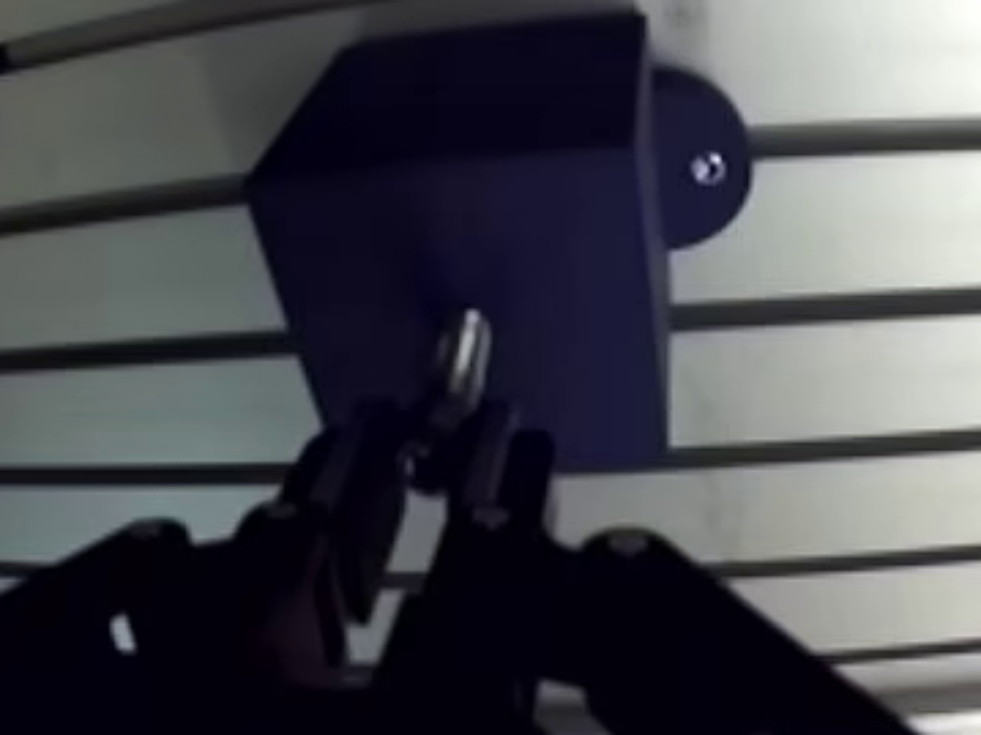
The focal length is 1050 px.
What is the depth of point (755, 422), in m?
0.30
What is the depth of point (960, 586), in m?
0.34
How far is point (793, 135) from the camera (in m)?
0.26
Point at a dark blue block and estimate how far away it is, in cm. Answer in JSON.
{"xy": [452, 181], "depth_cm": 18.3}
